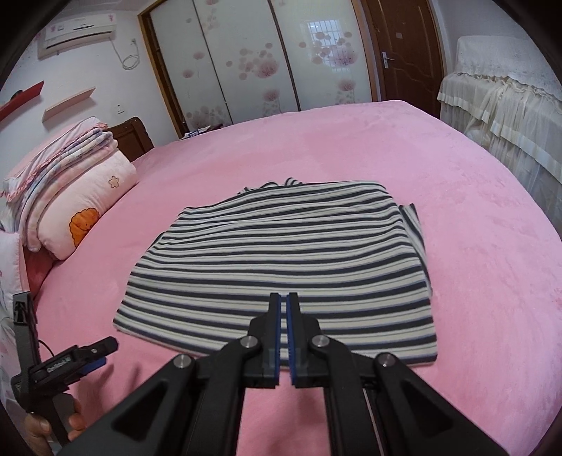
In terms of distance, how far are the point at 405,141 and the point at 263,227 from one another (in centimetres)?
49.0

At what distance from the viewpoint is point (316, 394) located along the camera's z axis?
0.522 feet

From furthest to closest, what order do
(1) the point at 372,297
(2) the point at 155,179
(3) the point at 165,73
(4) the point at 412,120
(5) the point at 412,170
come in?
(3) the point at 165,73 → (2) the point at 155,179 → (4) the point at 412,120 → (5) the point at 412,170 → (1) the point at 372,297

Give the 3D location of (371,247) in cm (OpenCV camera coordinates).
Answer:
(11.3, 0.7, 25.9)

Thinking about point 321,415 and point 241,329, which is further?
point 241,329

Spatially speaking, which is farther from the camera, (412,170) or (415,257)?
(412,170)

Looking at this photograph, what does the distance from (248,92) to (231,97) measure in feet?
0.621

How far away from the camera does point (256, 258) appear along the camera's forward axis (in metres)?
0.297

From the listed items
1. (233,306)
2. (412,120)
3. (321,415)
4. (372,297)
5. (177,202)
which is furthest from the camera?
(412,120)

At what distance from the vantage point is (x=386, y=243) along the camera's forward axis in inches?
10.04

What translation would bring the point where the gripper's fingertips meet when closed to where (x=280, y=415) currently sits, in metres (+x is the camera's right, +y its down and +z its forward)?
(-0.003, 0.123, 0.021)

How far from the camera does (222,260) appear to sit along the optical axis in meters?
0.309

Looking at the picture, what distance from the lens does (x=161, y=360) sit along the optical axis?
21.3 cm

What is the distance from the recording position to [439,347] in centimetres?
15.3

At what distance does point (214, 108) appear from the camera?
187.3 cm

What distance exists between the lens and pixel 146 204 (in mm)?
620

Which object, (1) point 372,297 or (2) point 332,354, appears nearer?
(2) point 332,354

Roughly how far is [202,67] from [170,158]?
1.357 meters

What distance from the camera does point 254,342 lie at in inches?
3.08

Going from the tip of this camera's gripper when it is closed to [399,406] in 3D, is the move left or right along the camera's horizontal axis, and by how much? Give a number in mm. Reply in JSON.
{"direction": "right", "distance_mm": 35}

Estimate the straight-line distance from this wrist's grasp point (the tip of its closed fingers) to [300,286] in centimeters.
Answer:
12.2

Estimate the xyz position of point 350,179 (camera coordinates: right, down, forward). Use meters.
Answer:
(0.134, -0.124, 0.402)

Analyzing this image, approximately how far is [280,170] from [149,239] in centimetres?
35.9

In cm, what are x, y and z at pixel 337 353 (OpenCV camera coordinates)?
(2.0, 4.1, 7.1)

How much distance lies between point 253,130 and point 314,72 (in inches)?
45.01

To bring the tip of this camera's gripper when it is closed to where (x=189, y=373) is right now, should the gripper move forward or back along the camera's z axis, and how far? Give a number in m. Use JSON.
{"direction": "back", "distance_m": 0.068}

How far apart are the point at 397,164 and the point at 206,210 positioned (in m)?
0.430
